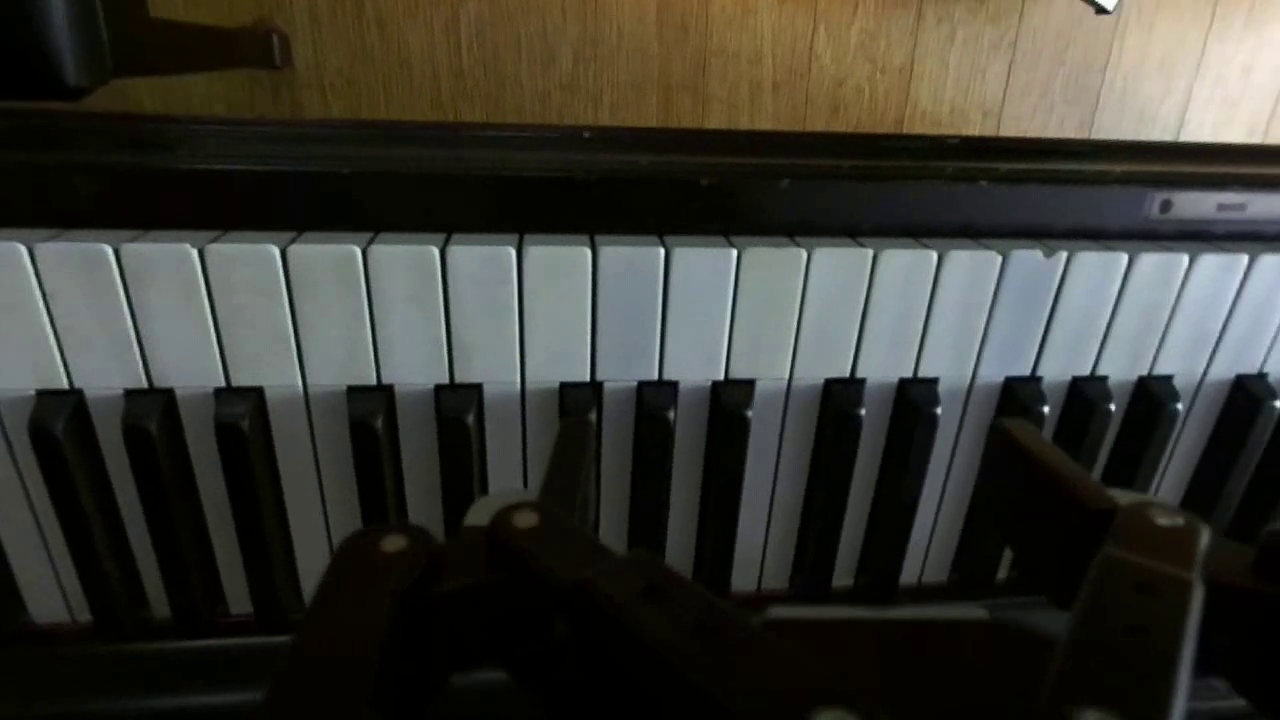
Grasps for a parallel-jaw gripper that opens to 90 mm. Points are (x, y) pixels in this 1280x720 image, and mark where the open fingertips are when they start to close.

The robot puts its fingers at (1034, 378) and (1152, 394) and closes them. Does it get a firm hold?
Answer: No

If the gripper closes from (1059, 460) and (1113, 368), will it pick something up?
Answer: Yes

